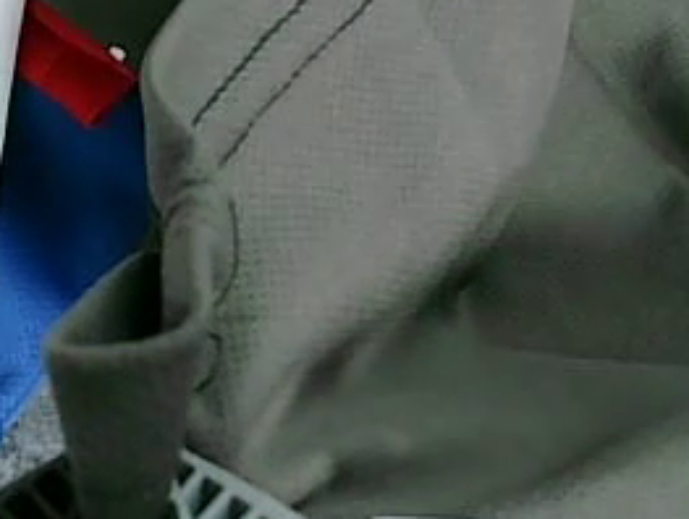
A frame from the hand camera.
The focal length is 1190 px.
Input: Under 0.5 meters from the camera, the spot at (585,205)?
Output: yes
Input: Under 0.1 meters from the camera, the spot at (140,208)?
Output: no
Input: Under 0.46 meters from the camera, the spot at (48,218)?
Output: yes
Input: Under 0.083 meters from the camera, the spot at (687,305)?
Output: no
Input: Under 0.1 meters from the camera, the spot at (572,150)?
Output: no
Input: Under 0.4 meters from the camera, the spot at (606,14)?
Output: yes
